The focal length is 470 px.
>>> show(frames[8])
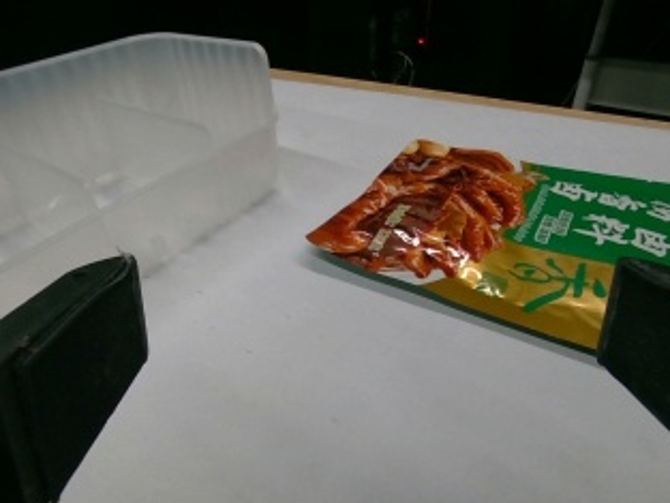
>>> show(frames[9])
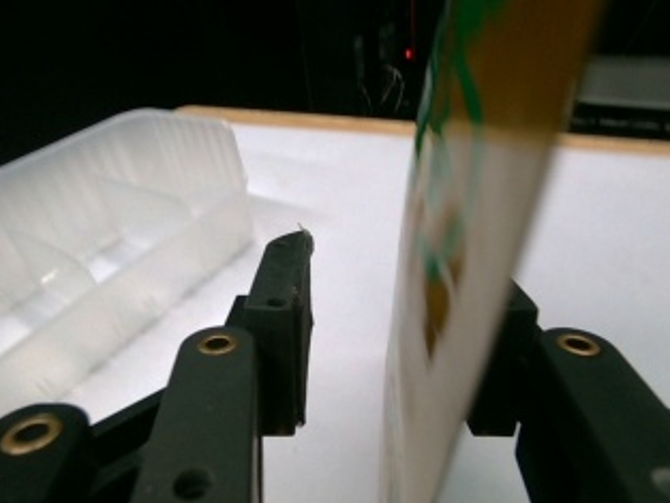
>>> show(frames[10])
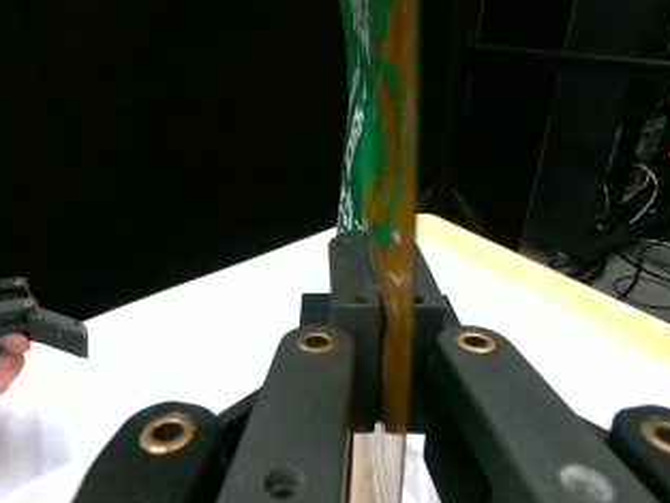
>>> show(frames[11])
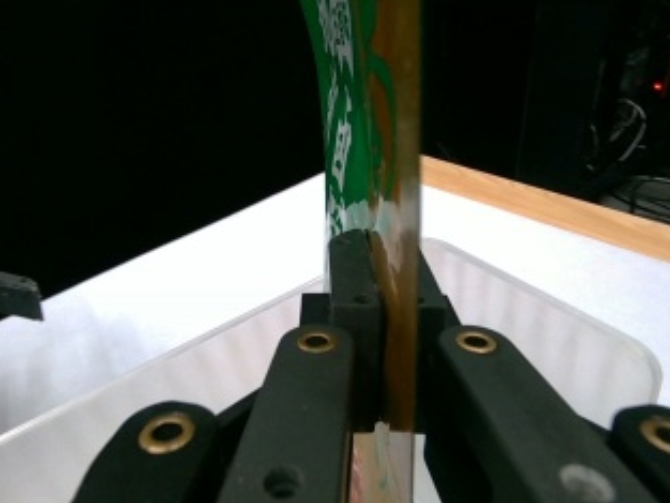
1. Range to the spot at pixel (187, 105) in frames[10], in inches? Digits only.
41.4
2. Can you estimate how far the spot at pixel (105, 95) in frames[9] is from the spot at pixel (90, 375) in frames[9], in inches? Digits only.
48.2
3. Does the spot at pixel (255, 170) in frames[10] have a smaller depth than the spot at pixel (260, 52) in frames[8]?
No.
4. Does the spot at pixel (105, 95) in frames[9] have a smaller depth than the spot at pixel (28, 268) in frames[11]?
No.
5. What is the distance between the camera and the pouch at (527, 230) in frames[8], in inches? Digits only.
10.2
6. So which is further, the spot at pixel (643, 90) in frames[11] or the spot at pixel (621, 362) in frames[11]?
spot at pixel (643, 90) in frames[11]
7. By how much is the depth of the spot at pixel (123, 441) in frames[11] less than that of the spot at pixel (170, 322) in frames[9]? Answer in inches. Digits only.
10.0
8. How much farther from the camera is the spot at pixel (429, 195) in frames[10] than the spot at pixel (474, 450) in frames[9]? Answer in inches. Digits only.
51.9
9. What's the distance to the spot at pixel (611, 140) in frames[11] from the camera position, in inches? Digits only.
64.7
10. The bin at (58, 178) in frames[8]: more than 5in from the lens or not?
Yes.
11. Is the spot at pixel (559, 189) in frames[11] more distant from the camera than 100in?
No.
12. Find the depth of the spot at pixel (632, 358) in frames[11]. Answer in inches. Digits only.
6.4
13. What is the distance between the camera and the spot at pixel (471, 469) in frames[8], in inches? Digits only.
6.5
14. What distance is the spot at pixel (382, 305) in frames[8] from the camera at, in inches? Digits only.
9.2
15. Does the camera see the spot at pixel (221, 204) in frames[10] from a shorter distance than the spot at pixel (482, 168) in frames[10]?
Yes.
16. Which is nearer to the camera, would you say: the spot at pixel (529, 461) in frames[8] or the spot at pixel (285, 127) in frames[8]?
spot at pixel (529, 461) in frames[8]
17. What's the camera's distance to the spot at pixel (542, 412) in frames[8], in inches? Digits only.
7.2
